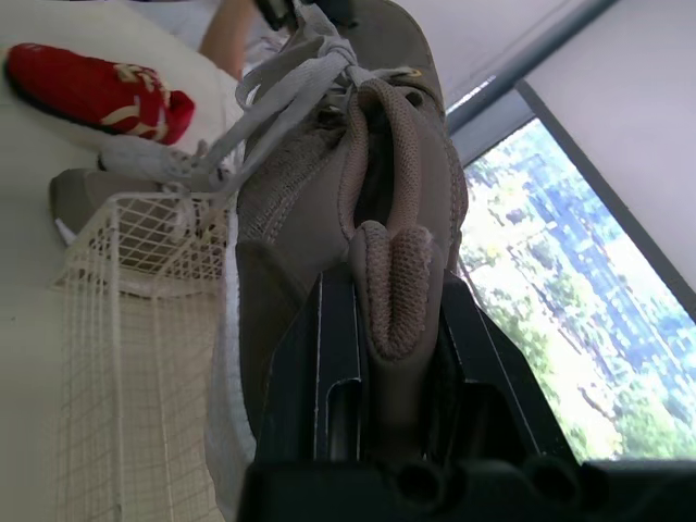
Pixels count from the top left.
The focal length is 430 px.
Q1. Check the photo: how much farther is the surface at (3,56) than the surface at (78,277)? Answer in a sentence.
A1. I'd say 7.6 centimetres.

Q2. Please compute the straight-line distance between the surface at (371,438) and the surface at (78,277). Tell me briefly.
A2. Best guess: 32.9 centimetres.

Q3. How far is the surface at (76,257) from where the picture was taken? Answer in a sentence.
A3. That's 31.5 centimetres.

